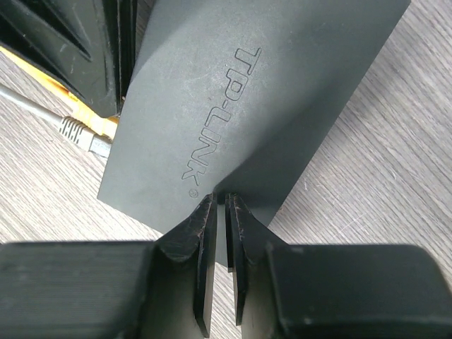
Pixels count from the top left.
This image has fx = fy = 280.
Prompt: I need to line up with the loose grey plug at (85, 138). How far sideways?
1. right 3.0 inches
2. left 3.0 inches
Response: 2

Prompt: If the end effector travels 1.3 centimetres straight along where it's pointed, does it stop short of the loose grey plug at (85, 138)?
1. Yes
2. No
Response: 1

